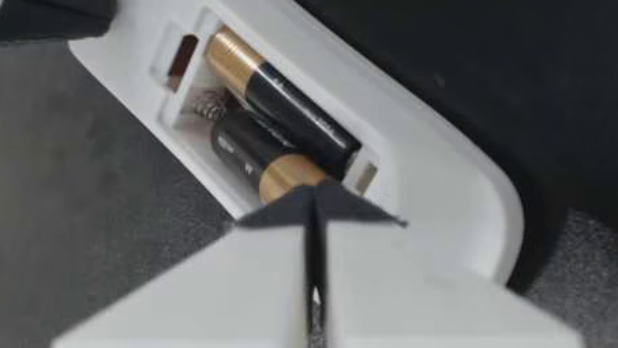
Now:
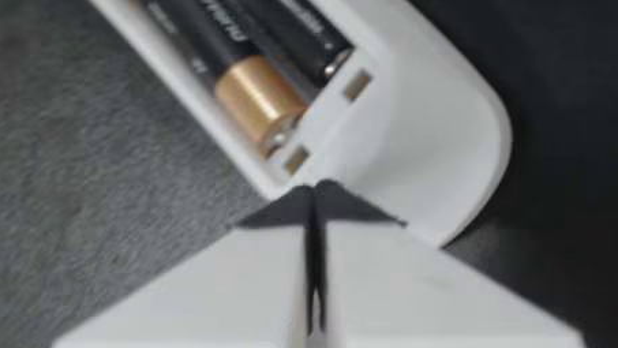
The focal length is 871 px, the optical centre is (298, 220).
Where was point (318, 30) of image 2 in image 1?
[331, 132]
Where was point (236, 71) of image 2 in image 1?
[267, 177]
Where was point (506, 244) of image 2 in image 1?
hidden
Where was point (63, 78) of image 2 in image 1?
[147, 204]
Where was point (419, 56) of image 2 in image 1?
[418, 144]
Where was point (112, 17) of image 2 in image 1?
[168, 143]
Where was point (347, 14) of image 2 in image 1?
[350, 114]
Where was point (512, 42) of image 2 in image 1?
[514, 123]
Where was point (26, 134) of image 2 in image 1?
[122, 257]
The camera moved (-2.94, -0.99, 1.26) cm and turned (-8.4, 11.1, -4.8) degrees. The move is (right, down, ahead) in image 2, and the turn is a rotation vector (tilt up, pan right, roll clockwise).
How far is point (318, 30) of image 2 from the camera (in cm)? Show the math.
Match in image 1: (331, 132)
Lens distortion: small
Without the rotation = (331, 132) rotated by (8.4, -11.1, 4.8) degrees = (173, -6)
Shift in x = 173 - 318 = -145 px
Pixels from centre = 173 - 298 = -125 px
Depth = (focal length * move right - pixels from centre * move ahead) / shift = (871 * (-2.94) - (-125) * 1.26) / (-145) = (-2560.74 - (-157.5)) / (-145) = -2403.24 / (-145) = 16.6 cm
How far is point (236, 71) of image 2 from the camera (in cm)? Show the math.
Match in image 1: (267, 177)
Lens distortion: small
Without the rotation = (267, 177) rotated by (8.4, -11.1, 4.8) degrees = (102, 34)
Shift in x = 102 - 236 = -134 px
Pixels from centre = 102 - 298 = -196 px
Depth = (focal length * move right - pixels from centre * move ahead) / shift = (871 * (-2.94) - (-196) * 1.26) / (-134) = (-2560.74 - (-246.96)) / (-134) = -2313.78 / (-134) = 17.3 cm
